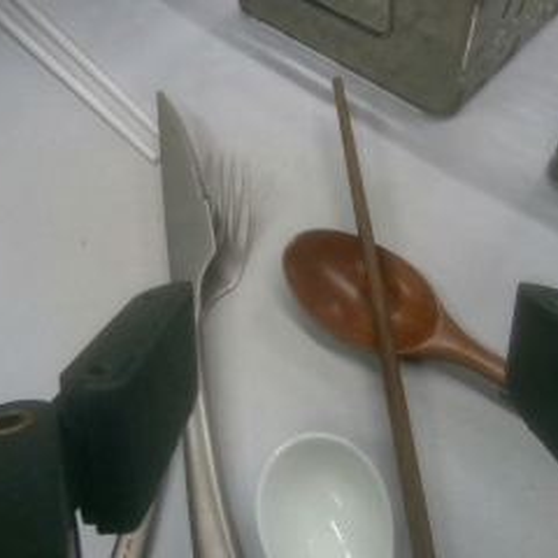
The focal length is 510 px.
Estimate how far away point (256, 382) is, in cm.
19.6
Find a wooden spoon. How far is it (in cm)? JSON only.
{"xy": [322, 256], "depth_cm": 19.5}
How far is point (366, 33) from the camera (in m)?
0.234
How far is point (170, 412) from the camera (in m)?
0.083
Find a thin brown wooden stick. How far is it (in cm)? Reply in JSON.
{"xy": [417, 517], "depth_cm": 16.1}
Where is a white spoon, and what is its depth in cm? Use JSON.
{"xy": [322, 498], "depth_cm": 16.2}
